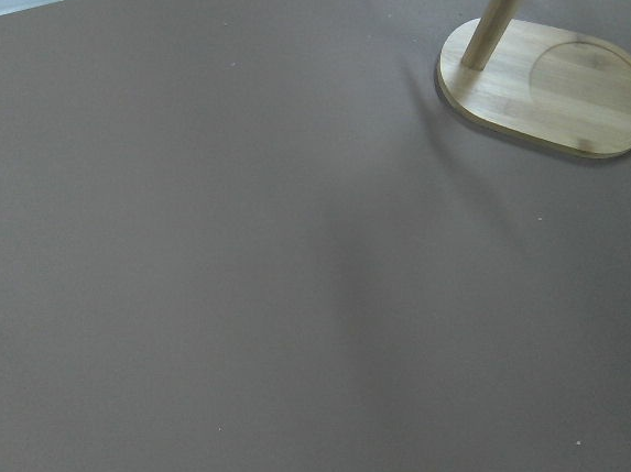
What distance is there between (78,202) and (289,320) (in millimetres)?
214

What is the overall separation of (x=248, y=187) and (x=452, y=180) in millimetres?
188

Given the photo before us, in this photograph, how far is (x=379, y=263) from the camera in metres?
0.446

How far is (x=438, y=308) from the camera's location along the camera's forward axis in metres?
0.436

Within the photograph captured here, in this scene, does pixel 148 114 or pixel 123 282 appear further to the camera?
pixel 148 114

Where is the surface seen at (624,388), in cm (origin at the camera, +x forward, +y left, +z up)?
(42.1, -25.4, -12.6)

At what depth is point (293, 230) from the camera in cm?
45.3

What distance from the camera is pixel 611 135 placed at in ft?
1.608

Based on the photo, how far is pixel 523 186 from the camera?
18.79 inches

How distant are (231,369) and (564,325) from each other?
28.1 cm

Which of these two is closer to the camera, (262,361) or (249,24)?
(262,361)

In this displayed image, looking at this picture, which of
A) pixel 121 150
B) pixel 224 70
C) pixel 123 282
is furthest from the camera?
pixel 224 70

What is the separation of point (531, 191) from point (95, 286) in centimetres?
39.6

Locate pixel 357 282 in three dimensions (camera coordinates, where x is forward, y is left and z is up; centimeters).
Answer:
(44.0, -3.6, -4.0)

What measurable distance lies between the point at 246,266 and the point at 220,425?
0.421 ft

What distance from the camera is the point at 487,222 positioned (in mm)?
464

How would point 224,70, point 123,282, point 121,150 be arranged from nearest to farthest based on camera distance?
point 123,282, point 121,150, point 224,70

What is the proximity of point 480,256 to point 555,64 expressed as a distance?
0.223 metres

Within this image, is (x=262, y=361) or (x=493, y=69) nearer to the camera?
(x=262, y=361)

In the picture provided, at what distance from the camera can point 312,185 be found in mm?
468

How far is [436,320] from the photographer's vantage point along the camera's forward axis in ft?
1.418

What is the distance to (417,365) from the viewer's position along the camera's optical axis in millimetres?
419

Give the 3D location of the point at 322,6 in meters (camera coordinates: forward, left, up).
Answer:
(0.535, -0.007, 0.241)
